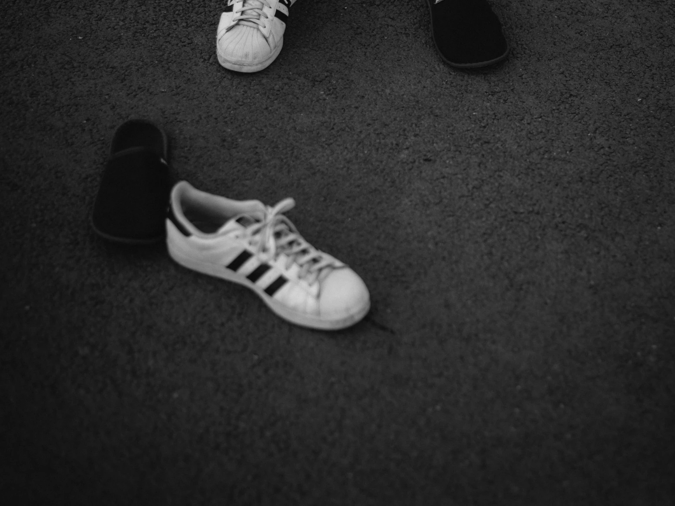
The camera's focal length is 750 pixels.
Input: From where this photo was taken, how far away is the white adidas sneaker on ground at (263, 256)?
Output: 36.5 inches
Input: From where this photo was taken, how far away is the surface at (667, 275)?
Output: 39.9 inches
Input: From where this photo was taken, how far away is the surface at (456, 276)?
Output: 39.4 inches
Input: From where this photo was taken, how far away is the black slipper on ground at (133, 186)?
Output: 39.0 inches
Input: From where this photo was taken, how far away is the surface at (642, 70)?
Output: 49.1 inches
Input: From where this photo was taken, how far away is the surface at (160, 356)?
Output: 36.1 inches
